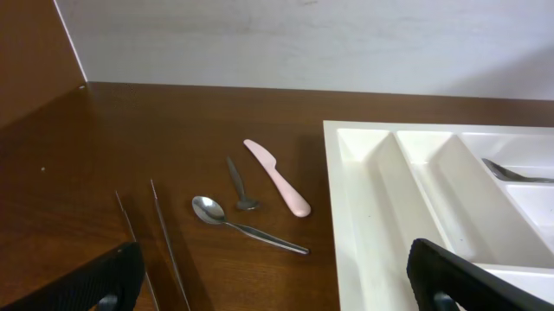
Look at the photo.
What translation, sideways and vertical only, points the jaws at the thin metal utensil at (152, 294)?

4.4 inches to the left and 5.8 inches down.

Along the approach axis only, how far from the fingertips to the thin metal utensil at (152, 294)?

Roughly 3.8 inches.

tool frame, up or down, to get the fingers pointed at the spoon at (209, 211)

Down.

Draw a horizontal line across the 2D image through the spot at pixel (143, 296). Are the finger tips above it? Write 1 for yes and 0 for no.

1.

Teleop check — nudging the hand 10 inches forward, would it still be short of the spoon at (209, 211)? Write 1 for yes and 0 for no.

0

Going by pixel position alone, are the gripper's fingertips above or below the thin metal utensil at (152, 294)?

Above.

